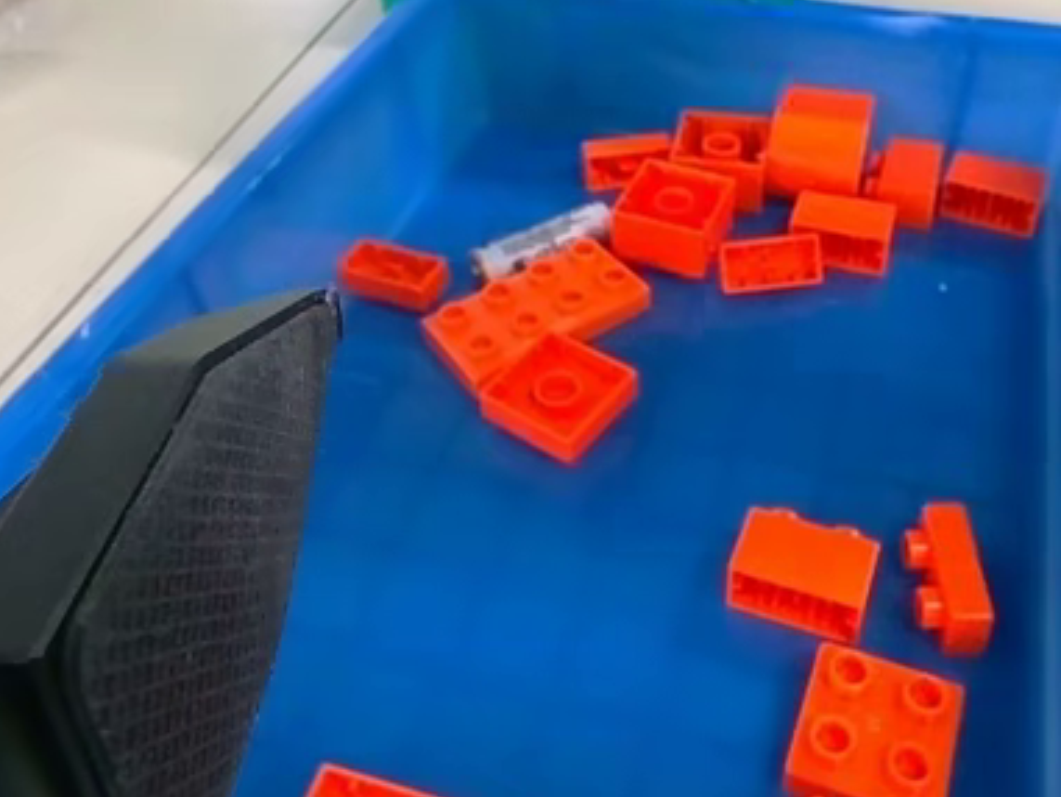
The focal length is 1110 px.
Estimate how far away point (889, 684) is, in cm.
21.6
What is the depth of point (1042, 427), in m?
0.279
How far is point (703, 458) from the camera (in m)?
0.276
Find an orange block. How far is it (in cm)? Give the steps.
Location: (878, 725)
Opposite edges: (800, 716), (950, 766)
Apparent span = √((950 - 800)² + (766 - 716)²) = 158 px
Actual span ≈ 2.8 cm
Distance = focal length · actual span / apparent span = 1110 · 2.8 / 158 = 19.7 cm
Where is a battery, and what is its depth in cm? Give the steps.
Location: (508, 254)
Opposite edges: (474, 269), (611, 215)
Apparent span = √((611 - 474)² + (269 - 215)²) = 147 px
Actual span ≈ 4.6 cm
Distance = focal length · actual span / apparent span = 1110 · 4.6 / 147 = 34.7 cm
